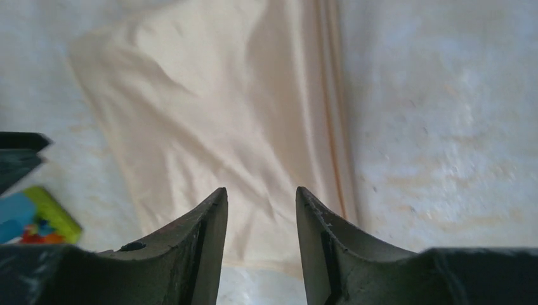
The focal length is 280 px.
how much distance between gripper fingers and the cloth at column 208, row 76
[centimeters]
approximately 12.3 cm
